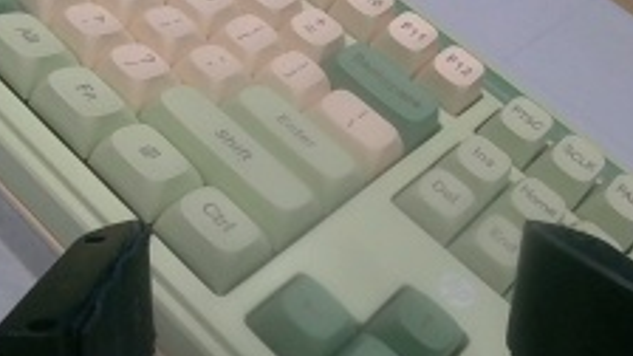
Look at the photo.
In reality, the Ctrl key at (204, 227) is 21 mm wide.
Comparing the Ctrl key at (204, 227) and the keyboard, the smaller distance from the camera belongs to the Ctrl key.
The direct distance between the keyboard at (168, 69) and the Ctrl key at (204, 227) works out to 51 mm.
